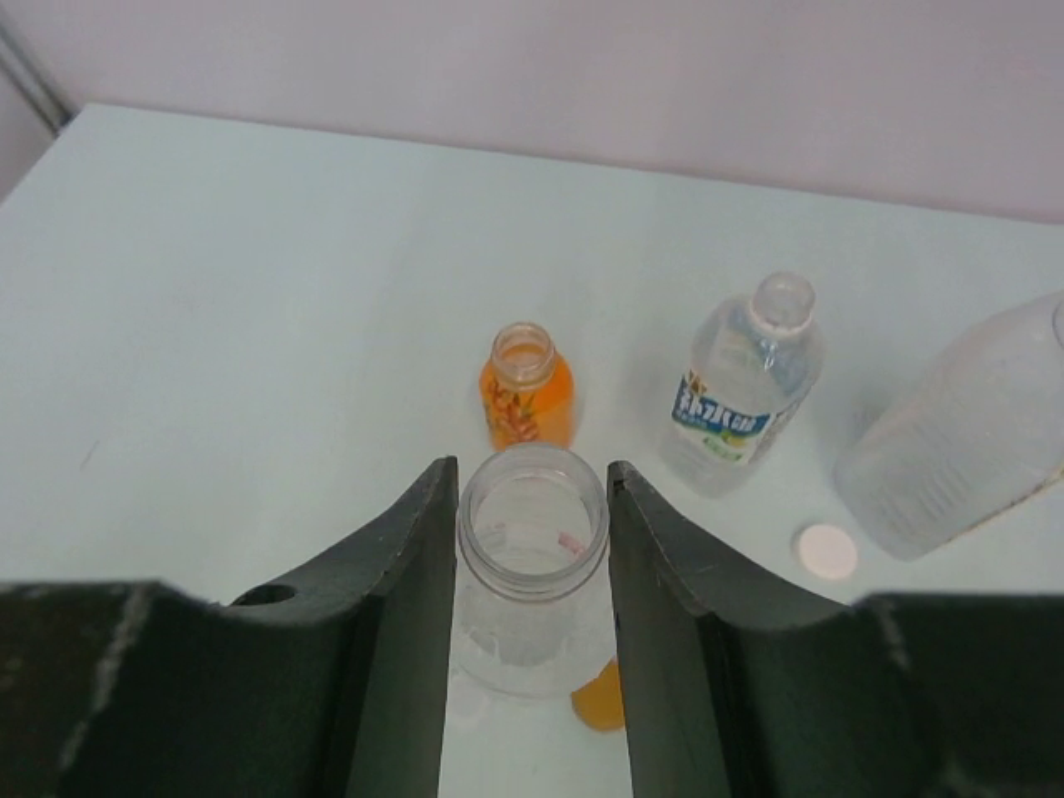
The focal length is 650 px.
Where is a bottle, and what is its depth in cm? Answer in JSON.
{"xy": [758, 344], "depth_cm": 32.9}
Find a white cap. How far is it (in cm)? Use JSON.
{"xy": [825, 549], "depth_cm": 43.3}
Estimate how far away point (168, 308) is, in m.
0.568
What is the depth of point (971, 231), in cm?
58.0
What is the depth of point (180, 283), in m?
0.582
